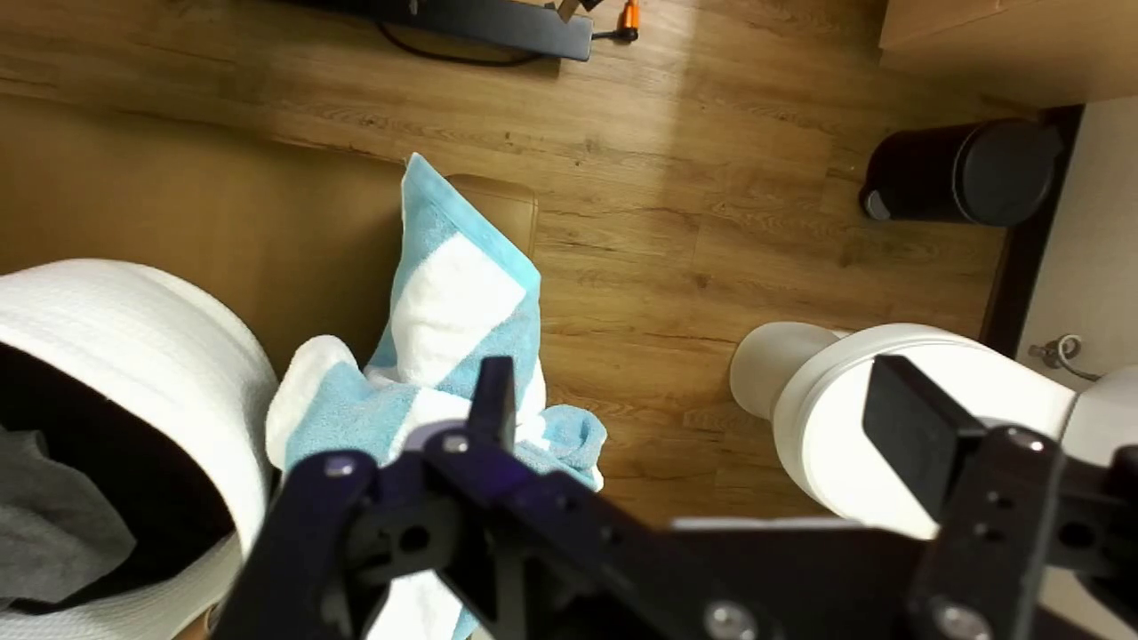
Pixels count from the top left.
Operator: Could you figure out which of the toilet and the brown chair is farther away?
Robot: the toilet
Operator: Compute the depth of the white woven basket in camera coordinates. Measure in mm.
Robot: 617 millimetres
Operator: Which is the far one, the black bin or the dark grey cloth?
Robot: the black bin
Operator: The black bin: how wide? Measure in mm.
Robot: 185 millimetres
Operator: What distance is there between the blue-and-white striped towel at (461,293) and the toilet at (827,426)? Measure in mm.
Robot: 696 millimetres
